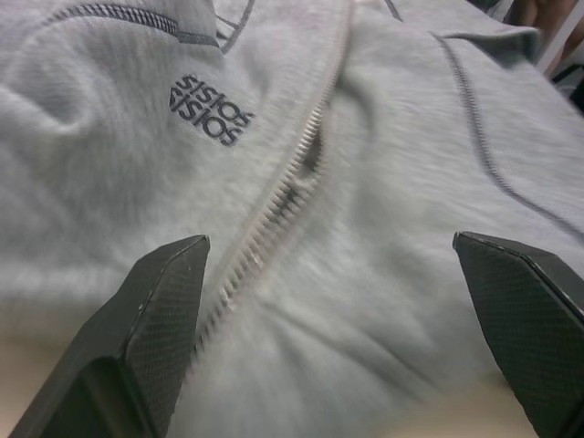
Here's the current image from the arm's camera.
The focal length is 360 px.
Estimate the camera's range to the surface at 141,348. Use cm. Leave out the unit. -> 6.1
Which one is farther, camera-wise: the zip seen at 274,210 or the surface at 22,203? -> zip seen at 274,210
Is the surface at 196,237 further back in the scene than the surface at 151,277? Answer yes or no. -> yes
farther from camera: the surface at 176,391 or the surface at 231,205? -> surface at 231,205
